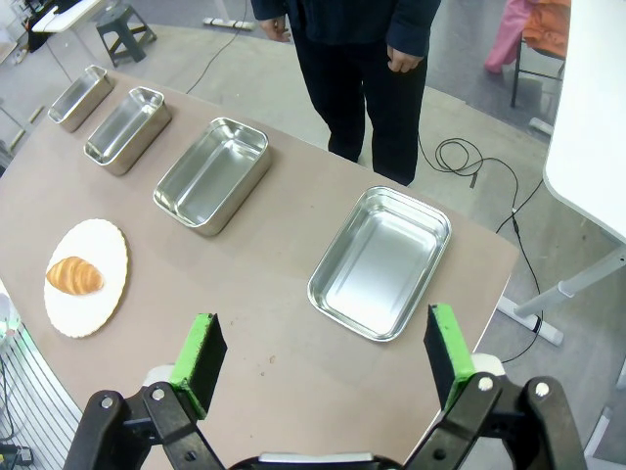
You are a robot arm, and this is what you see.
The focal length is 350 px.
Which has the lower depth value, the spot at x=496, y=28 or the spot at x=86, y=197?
The spot at x=86, y=197

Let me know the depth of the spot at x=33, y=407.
594 mm

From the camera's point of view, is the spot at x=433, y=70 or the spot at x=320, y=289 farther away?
The spot at x=433, y=70

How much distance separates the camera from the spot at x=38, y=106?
2233 mm

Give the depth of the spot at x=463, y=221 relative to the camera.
475 mm

